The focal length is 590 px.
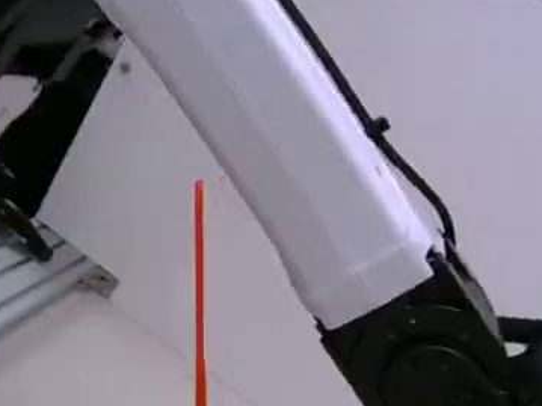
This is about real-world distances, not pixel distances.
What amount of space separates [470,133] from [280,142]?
53.1cm

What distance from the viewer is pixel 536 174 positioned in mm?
711

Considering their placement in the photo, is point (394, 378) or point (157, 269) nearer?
point (394, 378)

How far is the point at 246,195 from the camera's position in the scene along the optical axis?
0.247 m

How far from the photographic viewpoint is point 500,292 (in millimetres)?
741

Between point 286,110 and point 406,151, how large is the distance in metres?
0.521

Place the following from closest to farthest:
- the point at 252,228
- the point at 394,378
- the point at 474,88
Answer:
the point at 394,378 < the point at 474,88 < the point at 252,228

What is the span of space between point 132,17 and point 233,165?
0.229 ft

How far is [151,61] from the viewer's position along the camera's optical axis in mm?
242

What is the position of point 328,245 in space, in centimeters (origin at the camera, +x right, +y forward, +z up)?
(2.2, 23.5, -1.7)

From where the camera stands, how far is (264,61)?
0.231 metres

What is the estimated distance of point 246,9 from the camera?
22.9cm

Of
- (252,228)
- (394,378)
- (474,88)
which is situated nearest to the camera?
(394,378)

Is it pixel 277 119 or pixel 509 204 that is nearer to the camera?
pixel 277 119

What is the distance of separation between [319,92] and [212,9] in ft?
0.167

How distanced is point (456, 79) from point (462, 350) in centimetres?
53.7

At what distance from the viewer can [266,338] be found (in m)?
0.807

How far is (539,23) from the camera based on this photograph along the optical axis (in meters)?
0.683

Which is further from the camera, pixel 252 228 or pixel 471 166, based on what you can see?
pixel 252 228

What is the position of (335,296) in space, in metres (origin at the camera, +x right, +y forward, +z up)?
(0.025, 0.235, -0.037)

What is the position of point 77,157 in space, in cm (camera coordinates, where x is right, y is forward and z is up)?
(-26.9, 81.2, 6.4)

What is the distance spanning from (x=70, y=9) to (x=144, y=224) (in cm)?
56.3

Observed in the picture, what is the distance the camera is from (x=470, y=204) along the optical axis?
729 millimetres
